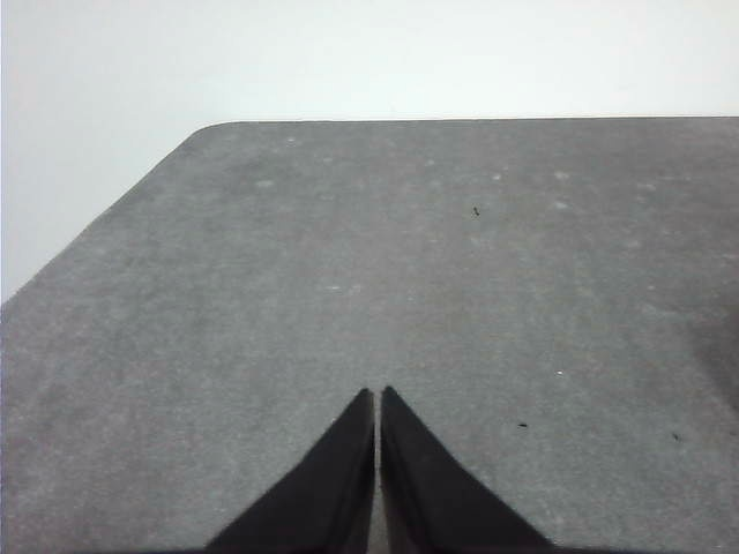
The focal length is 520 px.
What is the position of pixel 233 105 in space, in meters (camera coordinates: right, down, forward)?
(-0.188, -0.225, 0.687)

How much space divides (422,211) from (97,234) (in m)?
0.28

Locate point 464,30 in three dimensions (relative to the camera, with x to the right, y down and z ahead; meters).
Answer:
(0.104, -0.297, 0.632)

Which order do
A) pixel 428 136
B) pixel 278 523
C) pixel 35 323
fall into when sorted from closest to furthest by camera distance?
pixel 278 523 < pixel 35 323 < pixel 428 136

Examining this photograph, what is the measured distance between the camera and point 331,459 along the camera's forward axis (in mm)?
89

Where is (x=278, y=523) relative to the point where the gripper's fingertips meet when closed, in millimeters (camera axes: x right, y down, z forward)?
(-15, 4, -51)

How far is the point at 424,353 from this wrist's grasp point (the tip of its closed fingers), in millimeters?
189

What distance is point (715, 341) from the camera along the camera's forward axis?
31.4 centimetres

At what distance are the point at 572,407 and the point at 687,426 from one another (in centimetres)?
5.4

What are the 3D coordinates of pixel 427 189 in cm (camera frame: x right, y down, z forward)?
(4.8, -8.5, 50.7)

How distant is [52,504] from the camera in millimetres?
232

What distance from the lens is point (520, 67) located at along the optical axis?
652 millimetres

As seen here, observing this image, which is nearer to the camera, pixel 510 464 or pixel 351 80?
pixel 510 464

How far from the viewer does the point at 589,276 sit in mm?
375

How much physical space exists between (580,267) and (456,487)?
1.101ft

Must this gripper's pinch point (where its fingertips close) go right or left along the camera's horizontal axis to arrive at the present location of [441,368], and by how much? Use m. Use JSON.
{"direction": "right", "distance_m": 0.035}

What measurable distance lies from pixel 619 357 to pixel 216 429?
22.6 centimetres

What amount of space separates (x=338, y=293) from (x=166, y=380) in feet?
0.40

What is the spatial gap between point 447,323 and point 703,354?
5.79 inches

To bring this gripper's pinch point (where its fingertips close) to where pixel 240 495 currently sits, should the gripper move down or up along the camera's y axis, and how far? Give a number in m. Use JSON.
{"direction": "down", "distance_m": 0.067}

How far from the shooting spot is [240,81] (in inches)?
26.44

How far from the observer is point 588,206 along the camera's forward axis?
1.538 feet

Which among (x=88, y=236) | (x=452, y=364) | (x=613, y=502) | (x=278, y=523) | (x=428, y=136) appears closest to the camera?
(x=278, y=523)

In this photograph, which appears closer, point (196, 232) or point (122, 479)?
point (122, 479)

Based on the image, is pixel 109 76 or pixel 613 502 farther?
pixel 109 76

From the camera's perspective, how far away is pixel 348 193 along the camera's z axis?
1.659ft

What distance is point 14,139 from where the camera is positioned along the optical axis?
71.5cm
